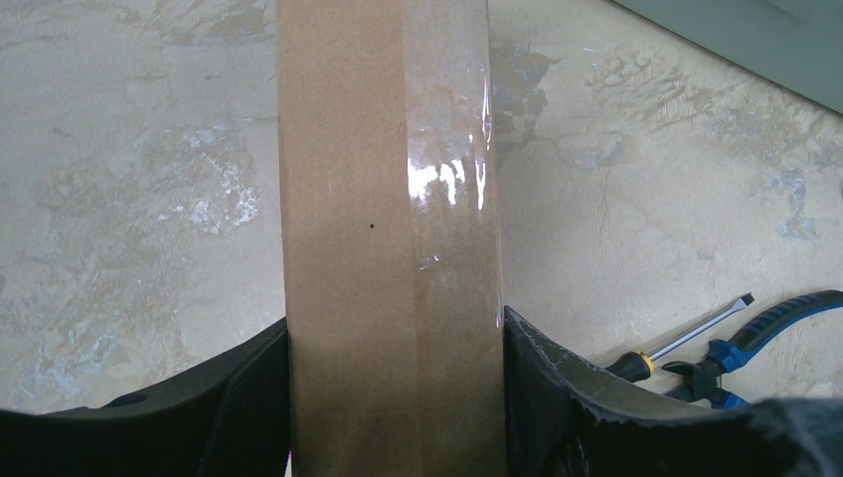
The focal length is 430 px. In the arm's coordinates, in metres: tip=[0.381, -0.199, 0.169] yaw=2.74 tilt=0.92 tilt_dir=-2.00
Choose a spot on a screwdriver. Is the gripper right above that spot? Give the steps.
Screwdriver: at (633, 368)
Where the gripper would land: (405, 312)
Gap right in the picture ≈ 0.157 m
Gap up in the picture ≈ -0.051 m
Picture right, in the arm's axes = (cos(yaw), sin(yaw)) = (cos(2.74), sin(2.74)) = (-0.920, 0.391)
Picture up, in the arm's axes = (-sin(yaw), cos(yaw)) = (-0.391, -0.920)
Move = gap right × picture right + gap up × picture up = 0.157 × (-0.920, 0.391) + (-0.051) × (-0.391, -0.920) = (-0.124, 0.108) m
Goal = tip + move = (0.381, -0.199) + (-0.124, 0.108) = (0.257, -0.091) m
Length of the move = √((-0.124)² + 0.108²) = 0.164 m
Lined up (within 0.02 m)? 0.164 ≥ 0.02, so no
